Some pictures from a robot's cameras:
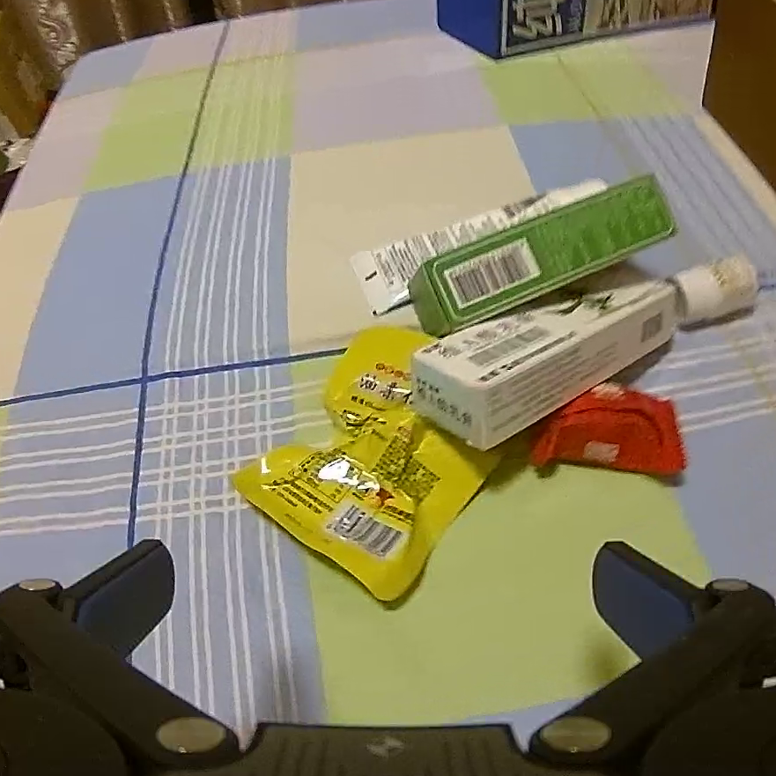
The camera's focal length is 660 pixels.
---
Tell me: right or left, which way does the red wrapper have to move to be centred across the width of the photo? left
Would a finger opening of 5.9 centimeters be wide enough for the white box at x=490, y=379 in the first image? yes
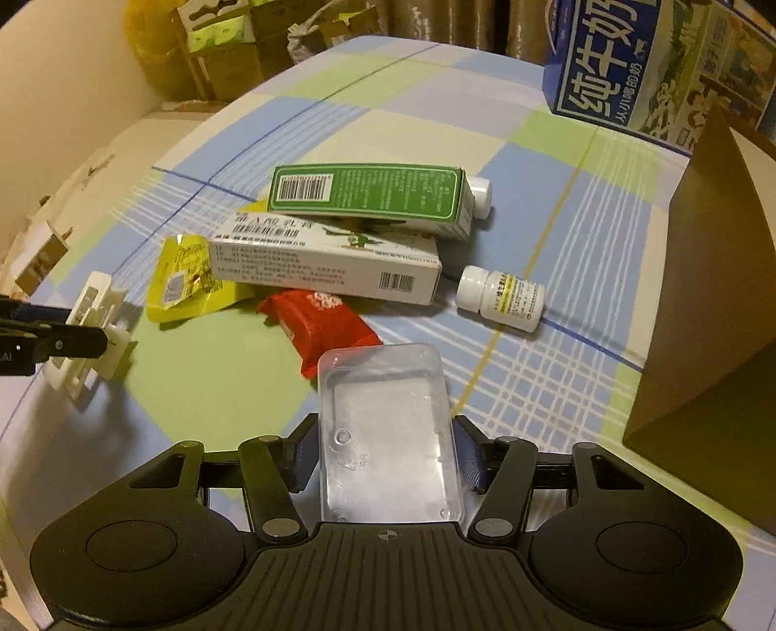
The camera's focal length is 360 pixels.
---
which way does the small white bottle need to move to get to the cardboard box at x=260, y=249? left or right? left
